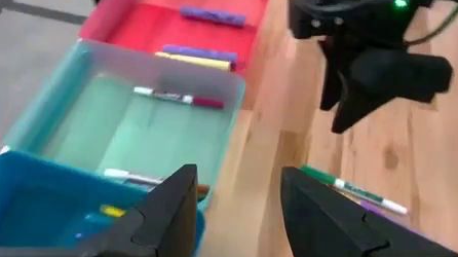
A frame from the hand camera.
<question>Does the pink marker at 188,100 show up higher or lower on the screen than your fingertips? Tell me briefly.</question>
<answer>In the picture, the pink marker at 188,100 appears higher than the fingertips.</answer>
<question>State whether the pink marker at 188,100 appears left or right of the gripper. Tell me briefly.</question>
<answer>Left!</answer>
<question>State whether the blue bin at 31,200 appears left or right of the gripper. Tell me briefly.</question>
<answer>Left!</answer>
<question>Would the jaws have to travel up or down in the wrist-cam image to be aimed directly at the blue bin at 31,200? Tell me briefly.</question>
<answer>Down from the camera's view.</answer>
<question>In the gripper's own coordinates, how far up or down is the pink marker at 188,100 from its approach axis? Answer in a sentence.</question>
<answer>Shift 7.6 cm down.</answer>
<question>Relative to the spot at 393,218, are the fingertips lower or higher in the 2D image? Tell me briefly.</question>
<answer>In the 2D image, the fingertips appear higher than the spot at 393,218.</answer>
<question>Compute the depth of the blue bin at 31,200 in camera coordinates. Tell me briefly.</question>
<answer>Roughly 41.3 cm from the viewpoint.</answer>
